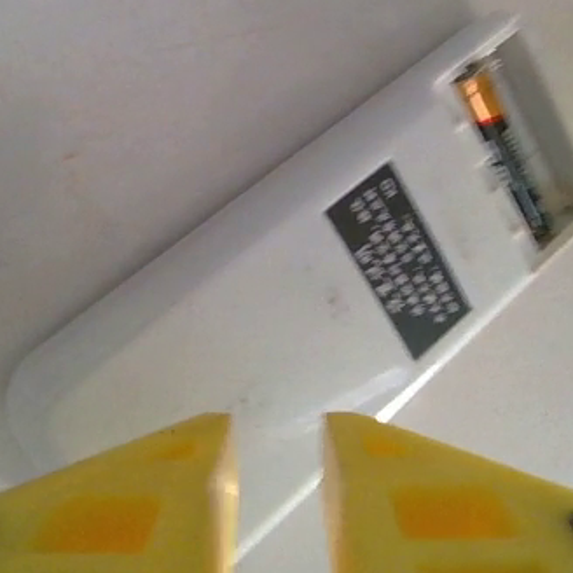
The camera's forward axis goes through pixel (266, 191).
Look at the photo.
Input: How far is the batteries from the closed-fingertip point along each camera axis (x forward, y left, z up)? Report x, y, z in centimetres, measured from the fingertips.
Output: 5.1, -4.8, 4.5
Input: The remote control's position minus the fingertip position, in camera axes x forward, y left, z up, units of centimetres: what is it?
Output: 2.9, 0.2, 1.3
